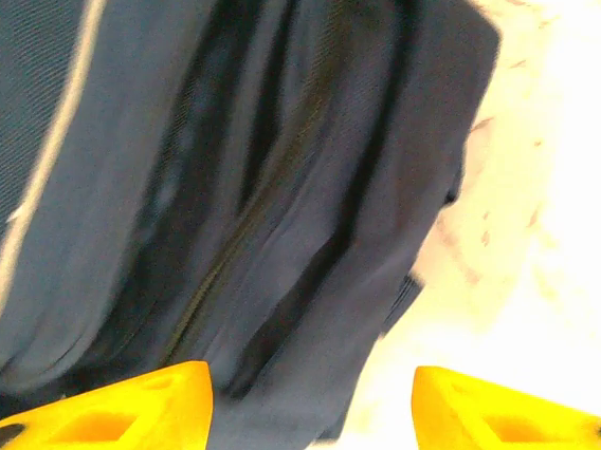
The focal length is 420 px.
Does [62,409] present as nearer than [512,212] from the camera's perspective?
Yes

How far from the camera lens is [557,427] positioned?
0.210 ft

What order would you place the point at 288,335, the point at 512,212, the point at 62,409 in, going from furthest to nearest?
the point at 512,212 → the point at 288,335 → the point at 62,409

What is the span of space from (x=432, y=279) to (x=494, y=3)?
128 mm

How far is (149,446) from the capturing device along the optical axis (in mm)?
63

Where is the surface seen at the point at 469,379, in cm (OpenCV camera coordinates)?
(3.3, 3.0, 8.1)

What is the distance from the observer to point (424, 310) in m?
0.167

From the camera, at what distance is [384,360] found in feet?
0.553

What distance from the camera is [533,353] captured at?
149mm

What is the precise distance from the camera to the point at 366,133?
0.402 feet

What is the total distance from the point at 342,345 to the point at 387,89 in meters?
0.082

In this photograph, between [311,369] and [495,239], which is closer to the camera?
[311,369]

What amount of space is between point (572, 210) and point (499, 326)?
0.052 meters

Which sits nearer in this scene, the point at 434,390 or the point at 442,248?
the point at 434,390

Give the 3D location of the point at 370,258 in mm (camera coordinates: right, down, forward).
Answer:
(22, 10, 130)

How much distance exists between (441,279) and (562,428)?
106 millimetres

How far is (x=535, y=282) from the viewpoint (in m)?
0.154

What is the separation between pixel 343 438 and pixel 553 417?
11.8cm

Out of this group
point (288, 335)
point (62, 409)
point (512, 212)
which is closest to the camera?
point (62, 409)

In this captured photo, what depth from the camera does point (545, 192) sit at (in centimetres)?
16.0

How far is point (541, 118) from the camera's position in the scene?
0.166m

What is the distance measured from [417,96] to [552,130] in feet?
0.247

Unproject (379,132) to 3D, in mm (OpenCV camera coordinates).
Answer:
(24, -28, 124)
